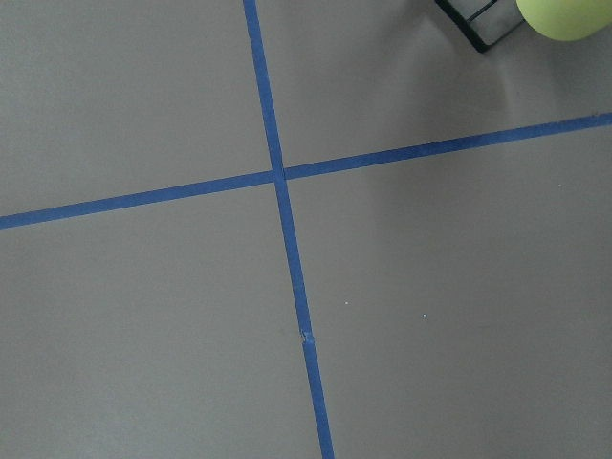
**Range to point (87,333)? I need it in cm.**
36.7 centimetres

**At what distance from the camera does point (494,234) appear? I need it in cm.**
37.0 centimetres

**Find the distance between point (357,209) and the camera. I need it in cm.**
36.8 centimetres

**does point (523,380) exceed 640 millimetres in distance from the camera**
no

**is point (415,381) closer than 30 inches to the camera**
yes

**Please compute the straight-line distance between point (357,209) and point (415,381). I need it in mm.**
151 millimetres

